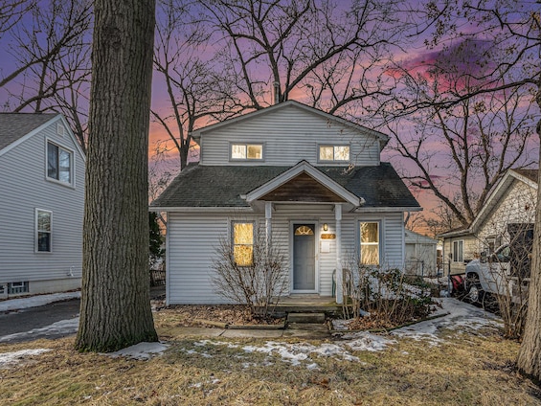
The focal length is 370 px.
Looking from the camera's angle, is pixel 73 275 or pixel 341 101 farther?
pixel 341 101

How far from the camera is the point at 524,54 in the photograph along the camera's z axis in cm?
578

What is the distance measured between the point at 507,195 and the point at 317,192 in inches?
482

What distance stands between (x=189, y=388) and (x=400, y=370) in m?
2.76

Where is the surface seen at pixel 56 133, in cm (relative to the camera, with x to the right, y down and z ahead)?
(-875, -285, 1570)

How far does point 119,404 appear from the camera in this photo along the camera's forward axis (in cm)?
386

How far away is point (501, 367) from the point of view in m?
5.08

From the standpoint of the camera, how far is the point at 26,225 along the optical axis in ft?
45.9

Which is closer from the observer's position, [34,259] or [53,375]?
[53,375]

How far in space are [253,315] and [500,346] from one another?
4836mm

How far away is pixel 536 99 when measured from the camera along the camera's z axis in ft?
16.2

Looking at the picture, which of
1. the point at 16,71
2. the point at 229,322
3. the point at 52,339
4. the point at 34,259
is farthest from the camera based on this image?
the point at 16,71

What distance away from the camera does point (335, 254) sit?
1119 cm

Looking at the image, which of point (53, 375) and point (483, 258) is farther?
point (483, 258)

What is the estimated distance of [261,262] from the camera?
930 cm

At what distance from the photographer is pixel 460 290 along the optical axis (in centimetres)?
1273

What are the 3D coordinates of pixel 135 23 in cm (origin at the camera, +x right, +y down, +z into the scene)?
(-207, -276, 584)

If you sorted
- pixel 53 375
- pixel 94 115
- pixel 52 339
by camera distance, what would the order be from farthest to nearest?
pixel 52 339, pixel 94 115, pixel 53 375

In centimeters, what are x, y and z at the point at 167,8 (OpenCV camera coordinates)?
(-599, -1132, 2201)

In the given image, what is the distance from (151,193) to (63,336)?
24.2 metres

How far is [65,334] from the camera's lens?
7.35 m

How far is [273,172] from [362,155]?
3.23 metres

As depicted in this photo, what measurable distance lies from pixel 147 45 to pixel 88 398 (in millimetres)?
4986
